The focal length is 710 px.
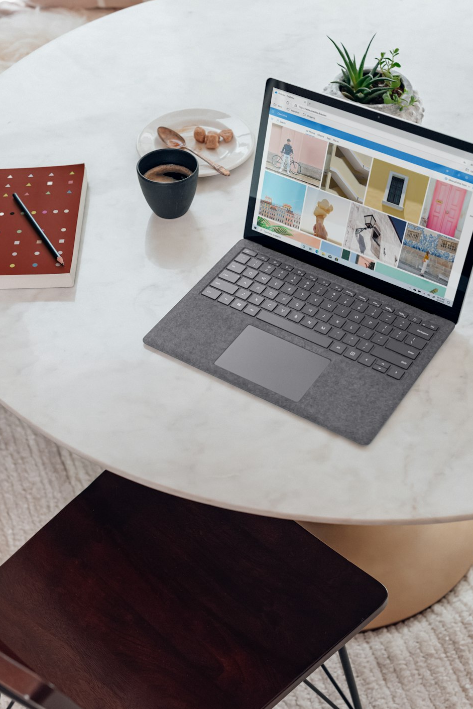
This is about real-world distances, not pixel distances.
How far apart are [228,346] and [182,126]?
20.2 inches

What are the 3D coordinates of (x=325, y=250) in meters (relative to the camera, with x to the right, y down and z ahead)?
(0.13, -0.15, 1.03)

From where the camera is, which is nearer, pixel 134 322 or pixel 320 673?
pixel 134 322

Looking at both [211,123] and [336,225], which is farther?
[211,123]

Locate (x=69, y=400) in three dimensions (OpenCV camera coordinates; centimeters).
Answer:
(-22, 6, 92)

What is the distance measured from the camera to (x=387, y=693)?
4.50 ft

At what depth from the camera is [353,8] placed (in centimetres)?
156

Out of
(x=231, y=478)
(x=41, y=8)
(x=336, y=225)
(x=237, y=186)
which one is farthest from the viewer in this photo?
(x=41, y=8)

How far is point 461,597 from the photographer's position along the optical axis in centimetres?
148

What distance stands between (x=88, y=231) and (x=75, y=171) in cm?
11

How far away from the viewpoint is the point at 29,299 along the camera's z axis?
40.8 inches

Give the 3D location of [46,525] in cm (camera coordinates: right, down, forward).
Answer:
(-28, 25, 104)

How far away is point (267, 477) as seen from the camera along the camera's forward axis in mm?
845

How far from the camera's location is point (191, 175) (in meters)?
1.09

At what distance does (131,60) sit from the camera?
1461 millimetres

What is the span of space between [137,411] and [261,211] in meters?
0.36

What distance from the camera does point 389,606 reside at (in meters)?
1.42

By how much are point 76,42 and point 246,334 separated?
2.95 ft

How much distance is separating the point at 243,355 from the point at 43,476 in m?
0.93

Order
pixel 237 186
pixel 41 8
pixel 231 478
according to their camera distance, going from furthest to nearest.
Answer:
pixel 41 8 → pixel 237 186 → pixel 231 478

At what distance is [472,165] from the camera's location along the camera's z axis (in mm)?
867

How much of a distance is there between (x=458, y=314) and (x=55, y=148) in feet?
2.48

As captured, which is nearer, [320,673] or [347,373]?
[347,373]
